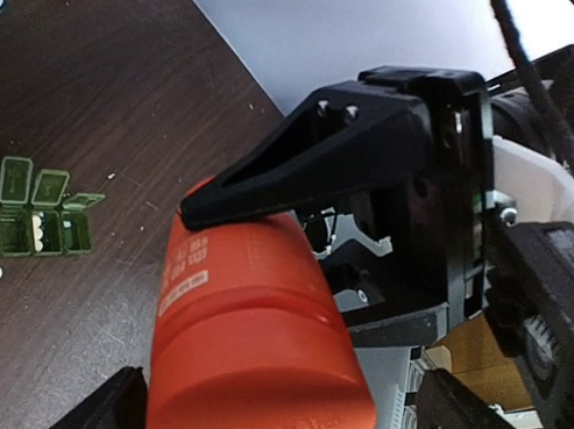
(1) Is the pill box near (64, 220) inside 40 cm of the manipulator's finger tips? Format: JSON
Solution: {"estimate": true}
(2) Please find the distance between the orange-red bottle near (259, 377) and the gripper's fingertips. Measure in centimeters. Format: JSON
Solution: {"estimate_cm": 3.3}
